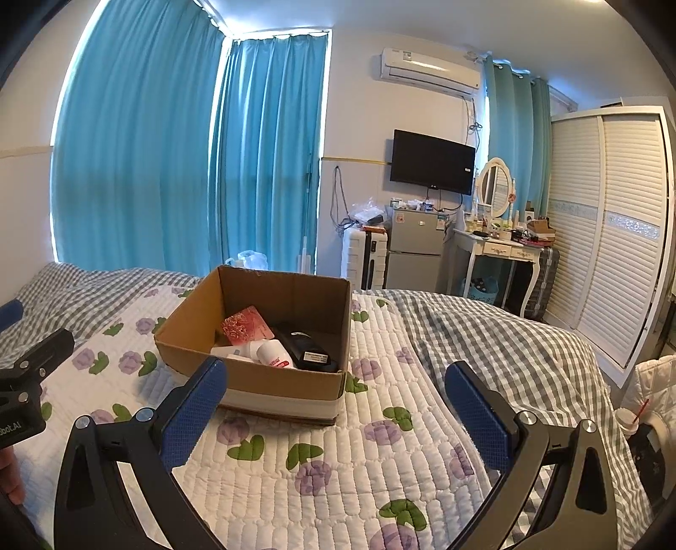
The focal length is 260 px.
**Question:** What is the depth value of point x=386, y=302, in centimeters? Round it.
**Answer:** Somewhere near 53 centimeters.

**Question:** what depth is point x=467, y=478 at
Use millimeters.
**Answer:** Close to 174 millimeters.

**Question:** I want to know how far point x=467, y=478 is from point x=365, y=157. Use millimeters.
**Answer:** That's roughly 2107 millimeters.

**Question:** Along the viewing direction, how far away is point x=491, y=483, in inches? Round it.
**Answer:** I'd estimate 6 inches.

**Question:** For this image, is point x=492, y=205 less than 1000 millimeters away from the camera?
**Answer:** No

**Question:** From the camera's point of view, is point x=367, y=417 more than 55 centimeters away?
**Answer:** No

